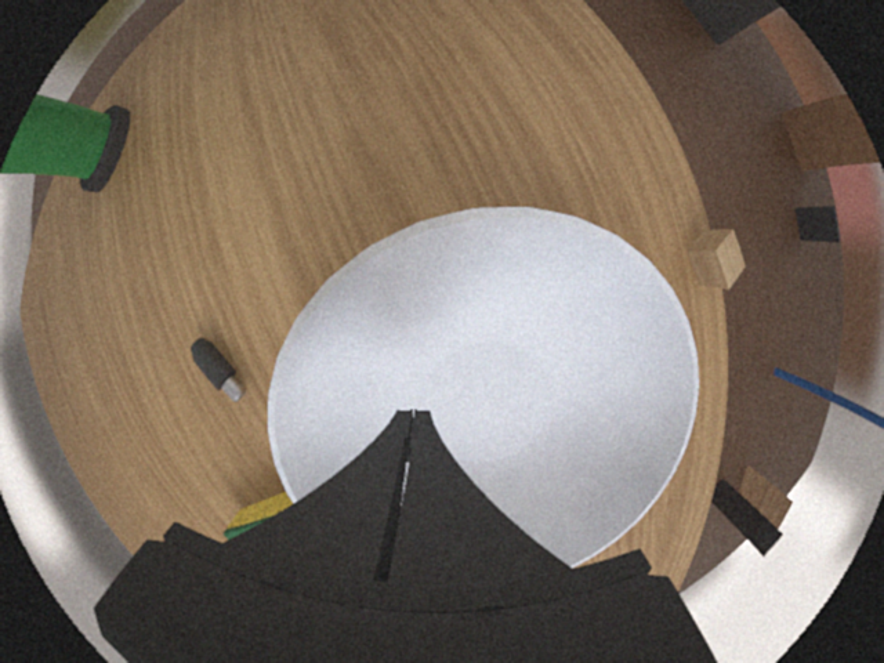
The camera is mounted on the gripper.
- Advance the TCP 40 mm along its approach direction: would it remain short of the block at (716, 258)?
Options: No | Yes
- No
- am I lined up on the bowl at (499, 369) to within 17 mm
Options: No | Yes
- No
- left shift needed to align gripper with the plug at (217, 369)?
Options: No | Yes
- Yes
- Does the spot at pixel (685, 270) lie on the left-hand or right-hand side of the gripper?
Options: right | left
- right
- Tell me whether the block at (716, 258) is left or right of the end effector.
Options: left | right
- right
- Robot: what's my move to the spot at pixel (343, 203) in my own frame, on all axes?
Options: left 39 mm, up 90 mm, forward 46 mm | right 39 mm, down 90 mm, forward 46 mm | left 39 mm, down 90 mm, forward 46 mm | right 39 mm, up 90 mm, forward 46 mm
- left 39 mm, up 90 mm, forward 46 mm
